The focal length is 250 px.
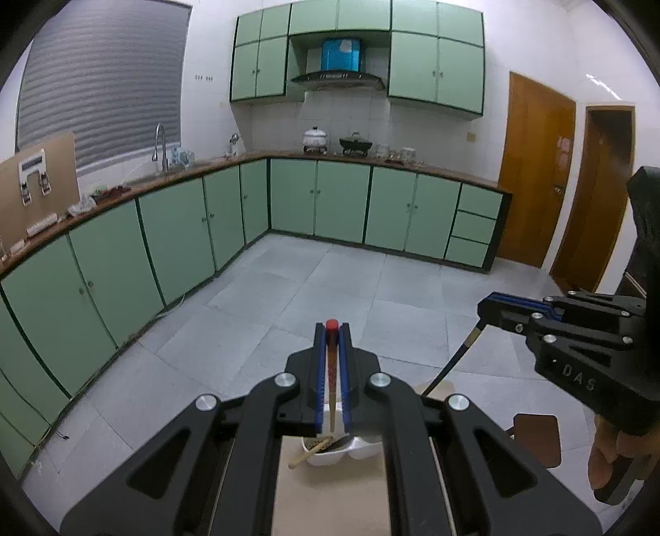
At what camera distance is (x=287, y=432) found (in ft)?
0.218

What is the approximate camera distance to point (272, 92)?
1.902 meters

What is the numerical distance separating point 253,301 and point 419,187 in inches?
59.58

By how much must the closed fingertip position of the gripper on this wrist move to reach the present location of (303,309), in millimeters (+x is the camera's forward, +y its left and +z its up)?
(1411, 175, -202)

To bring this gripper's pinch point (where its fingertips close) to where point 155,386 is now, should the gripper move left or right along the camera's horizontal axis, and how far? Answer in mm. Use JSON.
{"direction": "left", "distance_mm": 858}

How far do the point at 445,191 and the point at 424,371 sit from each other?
1.400m

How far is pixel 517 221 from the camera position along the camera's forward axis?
2177mm

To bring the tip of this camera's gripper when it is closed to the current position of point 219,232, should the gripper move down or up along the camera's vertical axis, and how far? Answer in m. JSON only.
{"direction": "up", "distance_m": 0.317}

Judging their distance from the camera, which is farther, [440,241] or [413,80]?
[440,241]

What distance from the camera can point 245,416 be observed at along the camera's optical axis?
0.199 ft

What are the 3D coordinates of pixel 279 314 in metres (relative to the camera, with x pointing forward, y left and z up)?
(1.486, 0.317, -0.263)

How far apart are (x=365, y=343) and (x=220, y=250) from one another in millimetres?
1230

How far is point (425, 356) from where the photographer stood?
4.104ft

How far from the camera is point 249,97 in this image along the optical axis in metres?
1.976

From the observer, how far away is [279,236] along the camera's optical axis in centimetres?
247.1

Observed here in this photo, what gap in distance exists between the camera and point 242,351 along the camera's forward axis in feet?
3.966

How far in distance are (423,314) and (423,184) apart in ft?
3.373

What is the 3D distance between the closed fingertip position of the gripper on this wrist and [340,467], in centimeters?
38.9

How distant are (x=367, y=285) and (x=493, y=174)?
5.781 ft

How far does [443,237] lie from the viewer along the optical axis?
201.9cm

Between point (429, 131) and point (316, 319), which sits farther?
point (429, 131)

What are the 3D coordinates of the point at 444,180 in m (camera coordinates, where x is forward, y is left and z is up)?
(1.782, -0.891, 0.717)

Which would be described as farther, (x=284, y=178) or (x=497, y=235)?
(x=284, y=178)

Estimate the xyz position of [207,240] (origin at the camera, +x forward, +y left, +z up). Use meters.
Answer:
(1.603, 0.864, 0.210)

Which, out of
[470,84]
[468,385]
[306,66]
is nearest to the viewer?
[468,385]

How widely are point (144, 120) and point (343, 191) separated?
69.81 inches

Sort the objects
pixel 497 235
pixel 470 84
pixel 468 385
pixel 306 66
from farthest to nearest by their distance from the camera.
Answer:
pixel 306 66 → pixel 497 235 → pixel 470 84 → pixel 468 385
